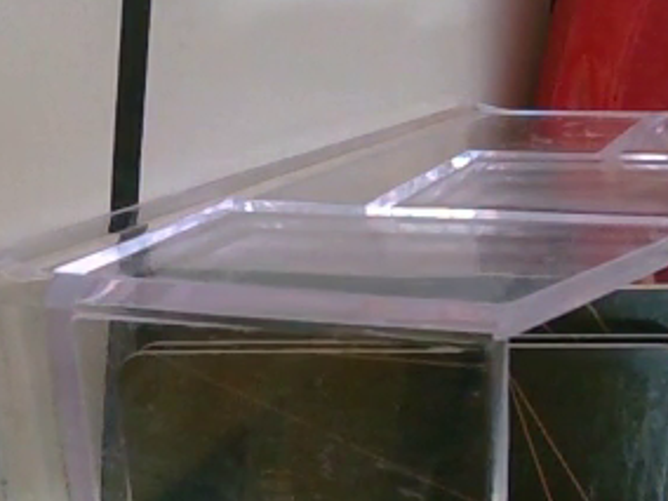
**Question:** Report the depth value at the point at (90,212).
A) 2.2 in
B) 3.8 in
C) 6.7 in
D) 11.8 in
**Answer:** B

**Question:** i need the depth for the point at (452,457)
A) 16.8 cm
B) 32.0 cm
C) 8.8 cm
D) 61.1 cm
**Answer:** C

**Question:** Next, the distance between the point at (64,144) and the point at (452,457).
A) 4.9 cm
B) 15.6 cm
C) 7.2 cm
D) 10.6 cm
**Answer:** A

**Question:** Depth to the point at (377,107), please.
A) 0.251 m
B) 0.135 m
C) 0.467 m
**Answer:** B

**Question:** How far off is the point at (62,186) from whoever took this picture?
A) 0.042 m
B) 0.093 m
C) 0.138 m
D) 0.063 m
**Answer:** B

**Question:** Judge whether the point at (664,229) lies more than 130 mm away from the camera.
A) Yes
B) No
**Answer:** B

